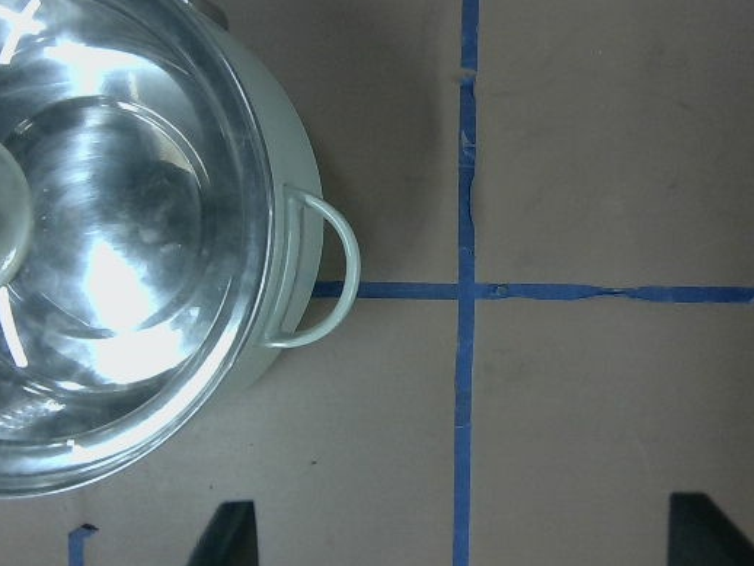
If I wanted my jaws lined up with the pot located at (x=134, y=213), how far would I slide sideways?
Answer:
left 15.8 centimetres
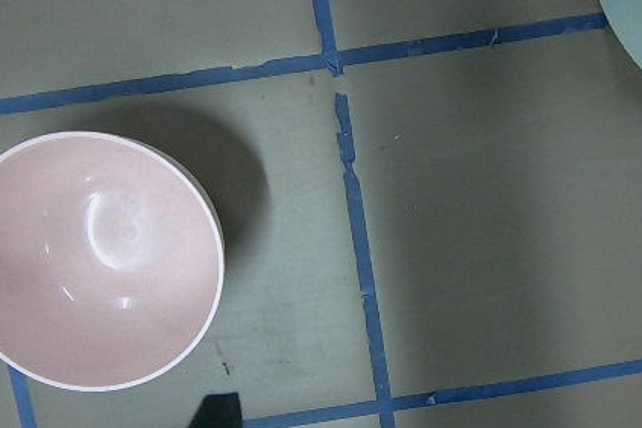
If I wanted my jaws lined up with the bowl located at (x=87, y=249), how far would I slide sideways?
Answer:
left 20.9 centimetres
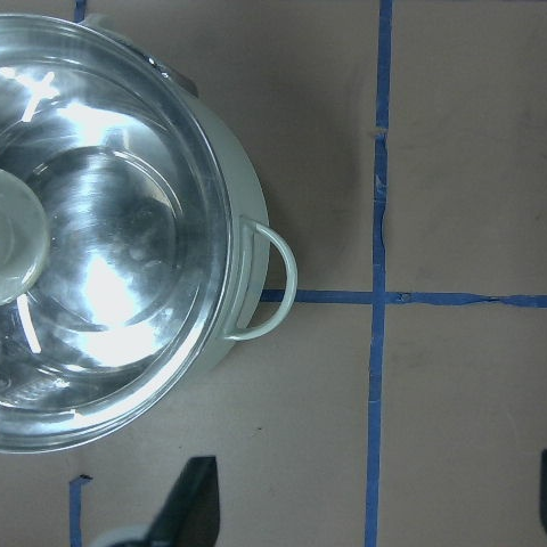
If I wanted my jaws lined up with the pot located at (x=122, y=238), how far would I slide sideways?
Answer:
left 16.1 centimetres
